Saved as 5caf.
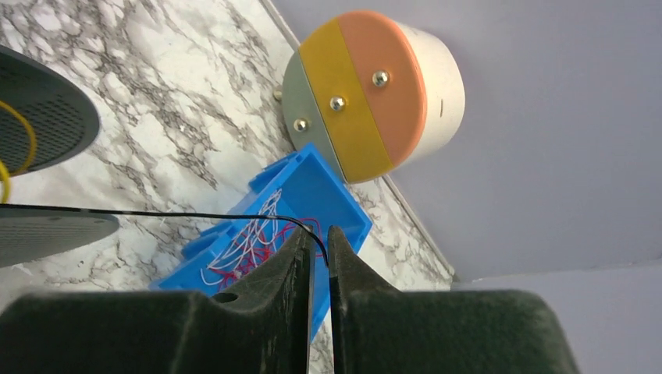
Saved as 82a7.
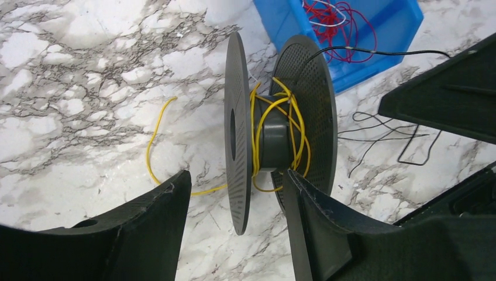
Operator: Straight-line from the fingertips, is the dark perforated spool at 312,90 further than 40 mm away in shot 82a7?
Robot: Yes.
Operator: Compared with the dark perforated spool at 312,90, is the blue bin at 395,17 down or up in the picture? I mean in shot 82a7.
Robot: Up.
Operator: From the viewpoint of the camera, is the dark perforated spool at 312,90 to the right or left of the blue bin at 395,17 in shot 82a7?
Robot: Left.
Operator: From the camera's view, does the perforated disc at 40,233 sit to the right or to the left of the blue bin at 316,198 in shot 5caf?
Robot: Left.
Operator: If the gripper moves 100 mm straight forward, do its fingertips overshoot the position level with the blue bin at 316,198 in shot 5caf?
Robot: No.
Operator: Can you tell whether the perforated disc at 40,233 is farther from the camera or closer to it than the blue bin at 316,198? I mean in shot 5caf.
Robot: Closer.
